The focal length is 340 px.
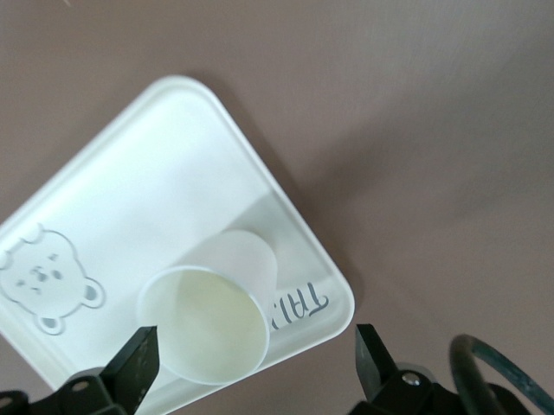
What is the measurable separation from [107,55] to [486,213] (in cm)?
28.0

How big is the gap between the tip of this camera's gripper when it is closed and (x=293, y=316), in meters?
0.10

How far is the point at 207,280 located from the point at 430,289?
158 mm

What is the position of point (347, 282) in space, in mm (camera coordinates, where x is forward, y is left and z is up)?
(251, -51, -55)

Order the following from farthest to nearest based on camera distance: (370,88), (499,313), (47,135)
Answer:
1. (47,135)
2. (499,313)
3. (370,88)

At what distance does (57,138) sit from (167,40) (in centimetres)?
12.1

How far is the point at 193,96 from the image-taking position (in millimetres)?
224

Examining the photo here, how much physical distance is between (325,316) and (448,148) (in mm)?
148

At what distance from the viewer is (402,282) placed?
24.4 cm

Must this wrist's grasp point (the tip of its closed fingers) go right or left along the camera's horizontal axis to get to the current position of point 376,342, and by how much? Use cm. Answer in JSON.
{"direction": "right", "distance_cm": 4.8}

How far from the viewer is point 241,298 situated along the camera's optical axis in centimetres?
22.0

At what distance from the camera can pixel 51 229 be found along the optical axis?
28.7 centimetres

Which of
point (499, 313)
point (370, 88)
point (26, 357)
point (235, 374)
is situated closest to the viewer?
point (235, 374)

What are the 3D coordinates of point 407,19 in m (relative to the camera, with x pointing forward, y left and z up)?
(0.195, -0.075, 0.111)

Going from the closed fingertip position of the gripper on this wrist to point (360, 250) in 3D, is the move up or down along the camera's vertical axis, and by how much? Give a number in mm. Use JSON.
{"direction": "up", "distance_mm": 30}

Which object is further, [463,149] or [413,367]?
[413,367]

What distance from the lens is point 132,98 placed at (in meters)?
0.24

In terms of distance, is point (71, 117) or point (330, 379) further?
point (330, 379)

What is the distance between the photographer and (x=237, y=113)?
22.9 cm

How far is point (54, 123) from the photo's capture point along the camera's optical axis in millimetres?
257

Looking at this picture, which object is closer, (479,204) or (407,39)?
(407,39)

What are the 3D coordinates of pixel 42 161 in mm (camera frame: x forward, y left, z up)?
(269, 192, 39)

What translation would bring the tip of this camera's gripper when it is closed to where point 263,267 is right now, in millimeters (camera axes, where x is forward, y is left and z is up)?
(47, -1, 23)

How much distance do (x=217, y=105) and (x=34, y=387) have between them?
0.37 metres

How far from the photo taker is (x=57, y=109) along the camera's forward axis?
25.3 centimetres

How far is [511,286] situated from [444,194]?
0.271 ft

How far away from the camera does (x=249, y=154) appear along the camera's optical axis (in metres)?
0.23
